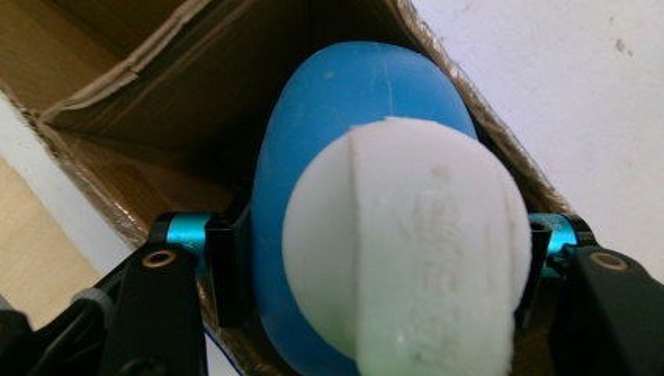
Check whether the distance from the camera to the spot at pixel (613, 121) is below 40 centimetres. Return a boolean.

true

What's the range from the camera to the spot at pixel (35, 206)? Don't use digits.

twenty-six centimetres

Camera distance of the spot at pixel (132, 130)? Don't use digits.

thirteen centimetres

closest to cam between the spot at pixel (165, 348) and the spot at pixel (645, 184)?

the spot at pixel (165, 348)

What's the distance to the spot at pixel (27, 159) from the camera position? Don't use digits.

twenty-six centimetres

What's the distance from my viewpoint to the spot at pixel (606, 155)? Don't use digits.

twenty-six centimetres

